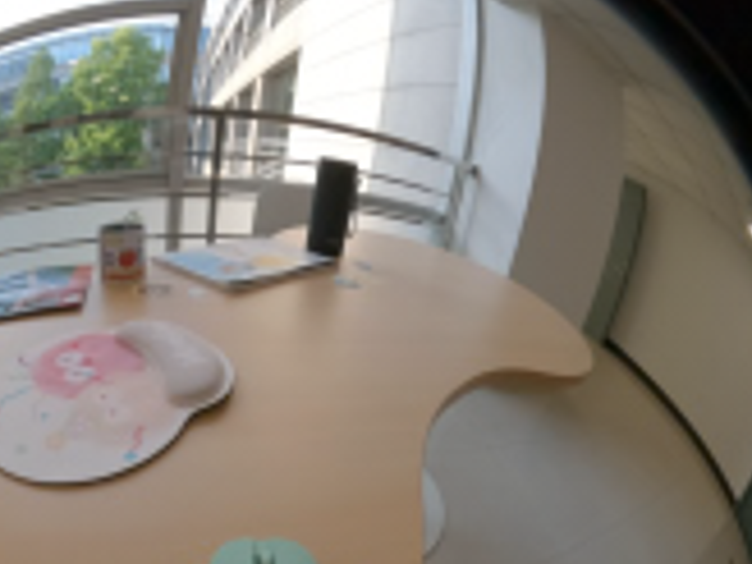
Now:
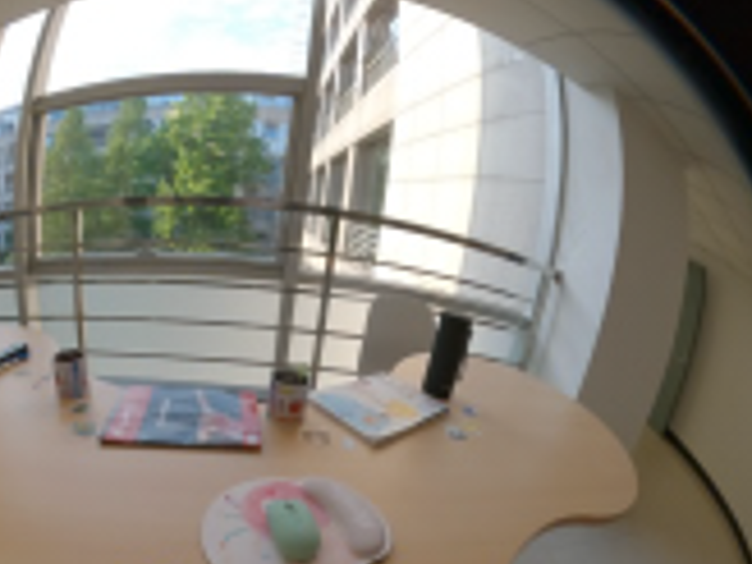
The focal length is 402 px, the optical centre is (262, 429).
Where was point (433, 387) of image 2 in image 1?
[318, 244]
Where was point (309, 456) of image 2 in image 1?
[141, 308]
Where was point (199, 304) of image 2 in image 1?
[82, 224]
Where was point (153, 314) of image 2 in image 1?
[37, 241]
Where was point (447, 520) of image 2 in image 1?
[327, 362]
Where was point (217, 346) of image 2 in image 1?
hidden
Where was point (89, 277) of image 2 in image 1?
out of view
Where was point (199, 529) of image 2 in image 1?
out of view
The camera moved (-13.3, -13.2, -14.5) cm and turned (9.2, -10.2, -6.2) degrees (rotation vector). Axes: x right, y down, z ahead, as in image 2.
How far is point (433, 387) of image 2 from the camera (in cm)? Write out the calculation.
Same point in image 1: (318, 244)
Lens distortion: too large to triangulate
Depth ≈ 91.0 cm
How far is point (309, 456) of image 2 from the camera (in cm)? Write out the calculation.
Same point in image 1: (141, 308)
Lens distortion: too large to triangulate
Depth ≈ 67.2 cm
